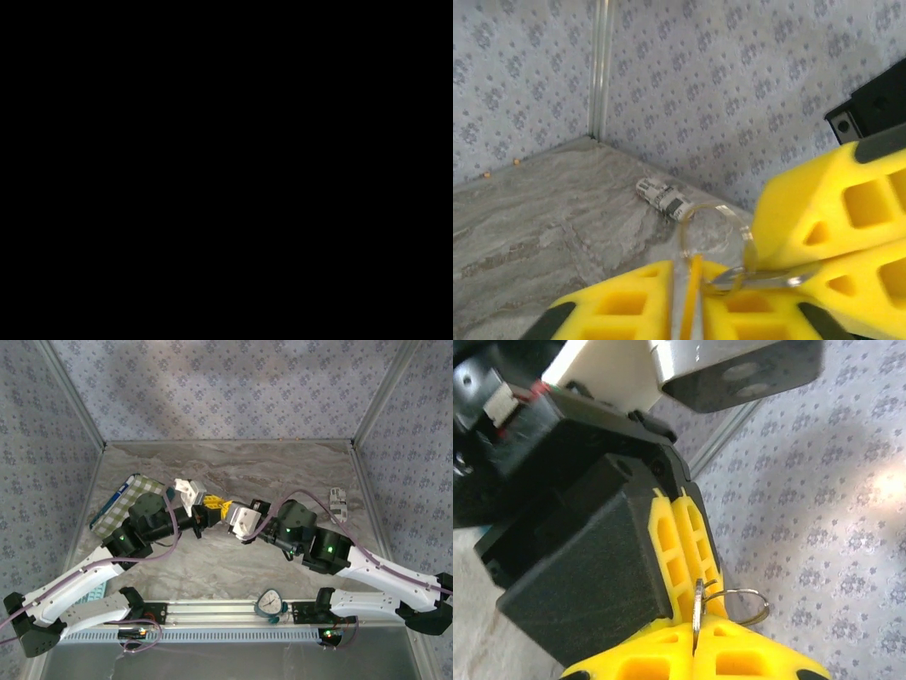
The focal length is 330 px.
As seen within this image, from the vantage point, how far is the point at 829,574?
66.5cm

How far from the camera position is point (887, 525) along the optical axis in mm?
601

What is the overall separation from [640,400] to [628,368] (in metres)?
0.02

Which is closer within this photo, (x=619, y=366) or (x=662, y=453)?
(x=619, y=366)

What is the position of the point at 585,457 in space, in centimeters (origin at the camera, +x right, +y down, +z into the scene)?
(-2.7, -1.5, 9.6)

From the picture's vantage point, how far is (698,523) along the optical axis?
0.424 ft

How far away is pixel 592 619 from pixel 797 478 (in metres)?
0.72

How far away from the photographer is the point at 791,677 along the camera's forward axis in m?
0.06

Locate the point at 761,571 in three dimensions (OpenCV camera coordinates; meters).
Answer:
(0.194, 0.144, 0.779)

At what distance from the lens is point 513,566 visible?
0.12 m

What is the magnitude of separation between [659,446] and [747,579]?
725 mm

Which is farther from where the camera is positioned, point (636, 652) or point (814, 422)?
point (814, 422)

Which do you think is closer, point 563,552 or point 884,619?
point 563,552

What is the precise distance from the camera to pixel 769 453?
0.81 m

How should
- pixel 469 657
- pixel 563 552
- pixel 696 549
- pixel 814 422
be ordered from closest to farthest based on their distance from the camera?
pixel 563 552
pixel 696 549
pixel 469 657
pixel 814 422

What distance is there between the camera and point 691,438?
894 millimetres

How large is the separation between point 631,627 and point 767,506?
73.7cm

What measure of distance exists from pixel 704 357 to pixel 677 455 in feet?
0.19

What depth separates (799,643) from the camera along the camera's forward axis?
2.260 ft

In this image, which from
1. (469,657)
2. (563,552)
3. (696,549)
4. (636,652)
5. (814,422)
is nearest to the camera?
(636,652)

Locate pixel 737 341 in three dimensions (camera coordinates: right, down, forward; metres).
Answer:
(0.013, -0.039, 0.076)

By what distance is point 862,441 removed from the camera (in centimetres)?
65.4

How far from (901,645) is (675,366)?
66.8 cm
